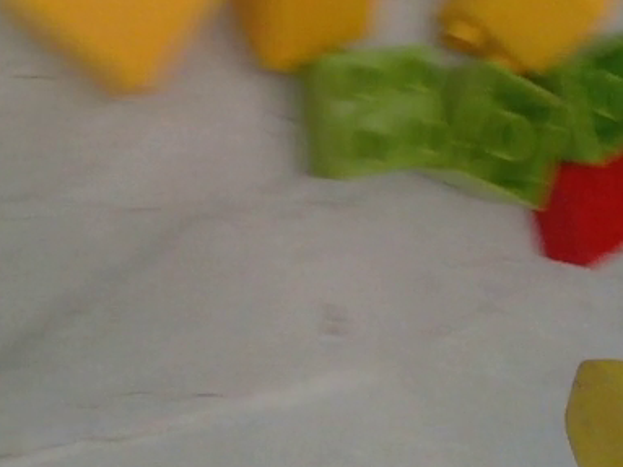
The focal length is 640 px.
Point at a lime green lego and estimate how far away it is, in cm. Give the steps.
Position in the image: (602, 87)
Opposite edges: (586, 49), (620, 152)
Size in pixels = sqrt((620 - 586)^2 + (152 - 49)^2) = 108 px
Actual size: about 3.3 cm
Depth = focal length * actual size / size in pixels = 640 * 3.3 / 108 = 19.6 cm
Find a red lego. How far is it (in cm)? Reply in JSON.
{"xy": [599, 209], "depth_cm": 18.9}
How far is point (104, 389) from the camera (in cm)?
15.6
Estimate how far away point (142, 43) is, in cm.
12.6
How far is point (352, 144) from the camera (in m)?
0.16
